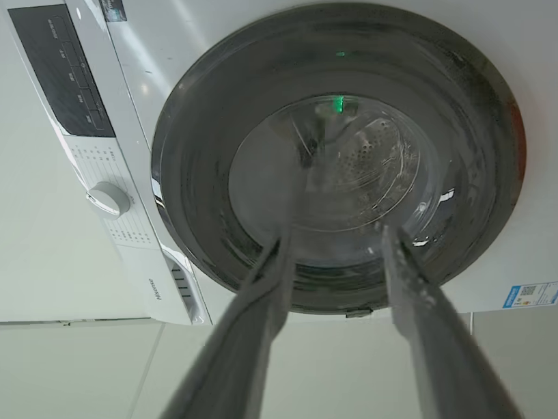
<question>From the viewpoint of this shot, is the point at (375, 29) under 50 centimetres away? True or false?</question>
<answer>True</answer>
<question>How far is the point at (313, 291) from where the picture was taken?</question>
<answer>It's roughly 58.7 centimetres from the lens.</answer>
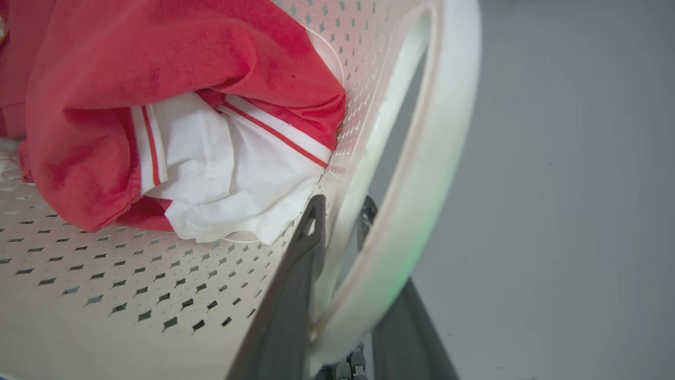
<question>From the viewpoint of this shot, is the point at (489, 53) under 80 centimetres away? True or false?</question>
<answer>True</answer>
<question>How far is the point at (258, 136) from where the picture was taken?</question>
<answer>It's roughly 21.7 centimetres from the lens.</answer>
